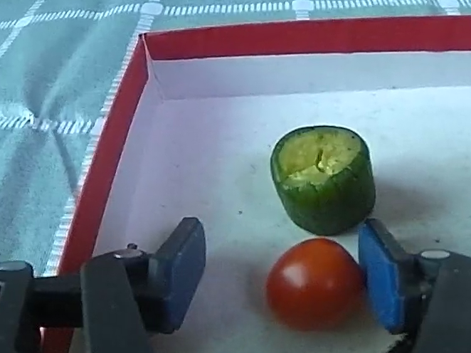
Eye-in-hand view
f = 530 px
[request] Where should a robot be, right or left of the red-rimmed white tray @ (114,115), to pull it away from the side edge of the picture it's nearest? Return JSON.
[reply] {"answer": "right"}
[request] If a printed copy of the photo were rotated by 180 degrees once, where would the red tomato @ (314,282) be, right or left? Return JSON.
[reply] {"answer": "left"}
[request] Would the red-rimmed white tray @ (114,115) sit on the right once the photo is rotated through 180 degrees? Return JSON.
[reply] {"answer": "yes"}
